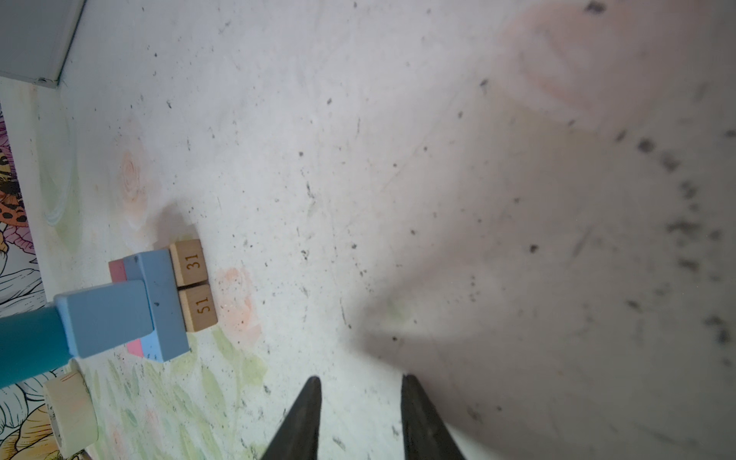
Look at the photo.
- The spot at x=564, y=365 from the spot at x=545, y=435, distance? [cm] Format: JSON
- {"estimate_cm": 2.2}
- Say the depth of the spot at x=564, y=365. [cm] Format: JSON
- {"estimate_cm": 7.0}
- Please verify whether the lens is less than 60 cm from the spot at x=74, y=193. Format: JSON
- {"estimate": true}
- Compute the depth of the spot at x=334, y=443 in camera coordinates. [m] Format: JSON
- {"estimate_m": 0.124}
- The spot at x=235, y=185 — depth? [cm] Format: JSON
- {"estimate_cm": 13.6}
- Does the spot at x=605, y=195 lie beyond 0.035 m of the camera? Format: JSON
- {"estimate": true}
